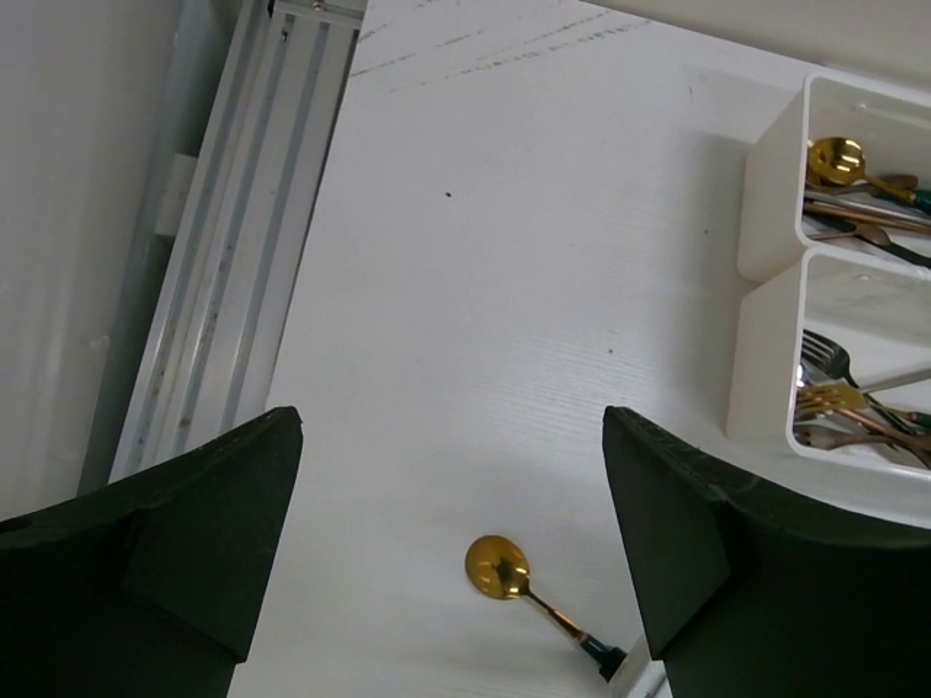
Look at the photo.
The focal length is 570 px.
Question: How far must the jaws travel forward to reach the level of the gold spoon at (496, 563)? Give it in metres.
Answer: ~0.060 m.

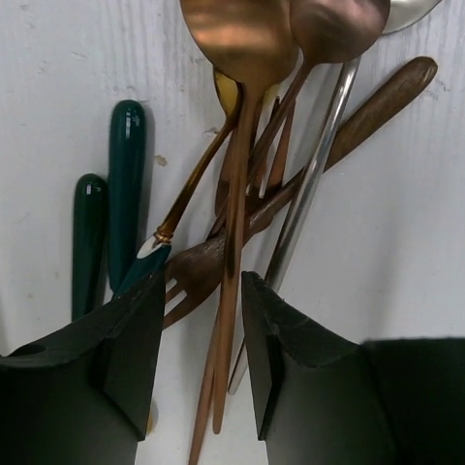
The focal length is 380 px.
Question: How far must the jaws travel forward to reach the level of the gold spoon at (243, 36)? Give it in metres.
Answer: ~0.040 m.

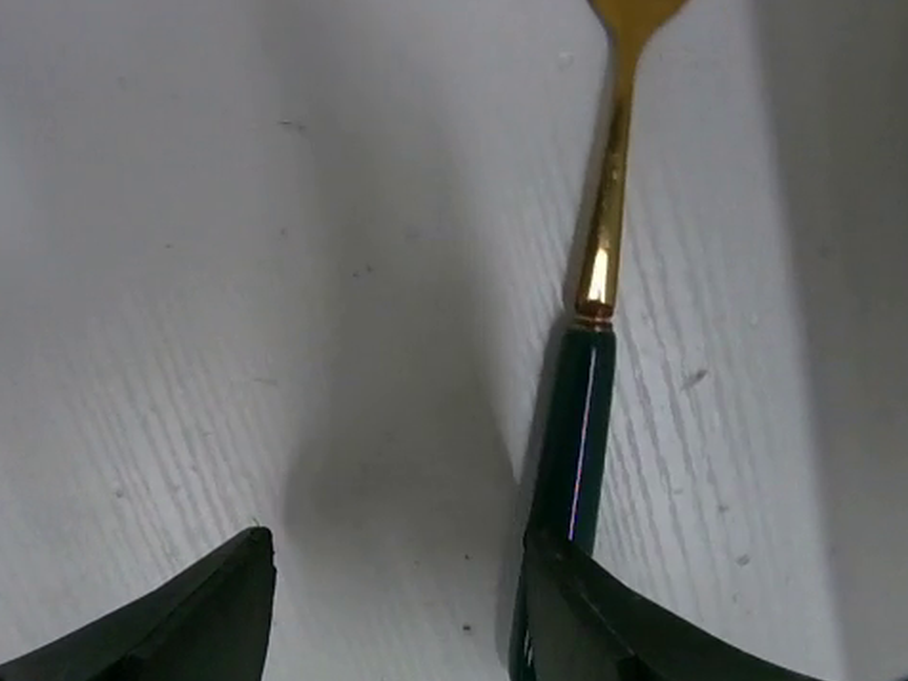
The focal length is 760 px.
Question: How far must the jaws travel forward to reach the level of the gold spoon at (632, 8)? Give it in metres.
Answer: ~0.059 m.

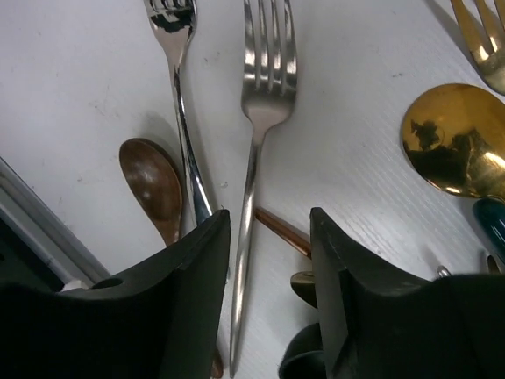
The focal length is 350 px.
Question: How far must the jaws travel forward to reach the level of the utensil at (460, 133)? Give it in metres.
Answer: ~0.017 m.

